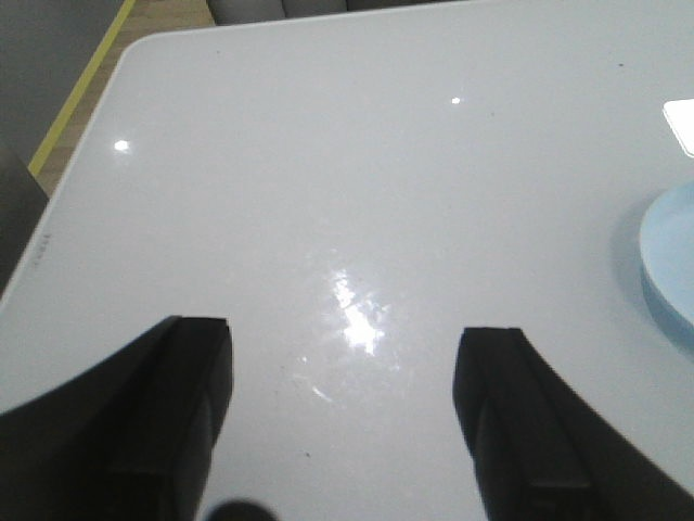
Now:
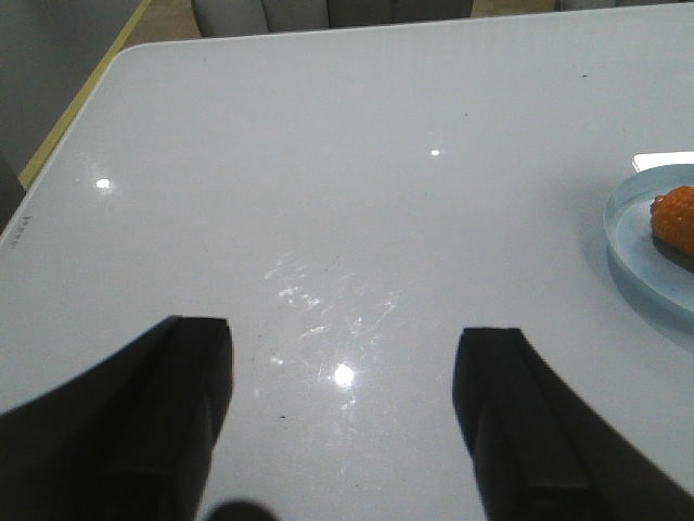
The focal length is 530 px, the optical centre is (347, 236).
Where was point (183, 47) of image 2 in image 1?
[194, 36]
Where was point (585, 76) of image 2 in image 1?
[619, 64]
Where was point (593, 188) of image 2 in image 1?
[627, 199]
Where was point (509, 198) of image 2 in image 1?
[537, 211]
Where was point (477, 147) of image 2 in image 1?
[504, 151]
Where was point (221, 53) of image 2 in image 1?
[233, 43]
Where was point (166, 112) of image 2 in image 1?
[180, 113]
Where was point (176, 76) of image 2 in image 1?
[188, 71]
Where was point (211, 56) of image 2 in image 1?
[223, 47]
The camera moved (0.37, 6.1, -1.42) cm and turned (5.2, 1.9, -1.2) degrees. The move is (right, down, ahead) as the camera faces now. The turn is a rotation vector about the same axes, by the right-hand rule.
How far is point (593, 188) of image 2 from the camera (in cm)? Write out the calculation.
In image 1: (627, 199)
Lens distortion: small
With the camera's turn undone = (627, 199) rotated by (-5.2, -1.9, 1.2) degrees = (605, 253)
Shift in y = 253 - 188 = 65 px
Pixels from centre = 253 - 236 = 17 px
Depth = (focal length * move down - pixels from centre * move ahead) / shift = (530 * 6.1 - 17 * (-1.42)) / 65 = (3233 - (-24.14)) / 65 = 3257.14 / 65 = 50.1 cm
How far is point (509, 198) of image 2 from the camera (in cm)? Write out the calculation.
In image 1: (537, 211)
Lens distortion: small
With the camera's turn undone = (537, 211) rotated by (-5.2, -1.9, 1.2) degrees = (517, 263)
Shift in y = 263 - 198 = 65 px
Pixels from centre = 263 - 236 = 27 px
Depth = (focal length * move down - pixels from centre * move ahead) / shift = (530 * 6.1 - 27 * (-1.42)) / 65 = (3233 - (-38.34)) / 65 = 3271.34 / 65 = 50.3 cm
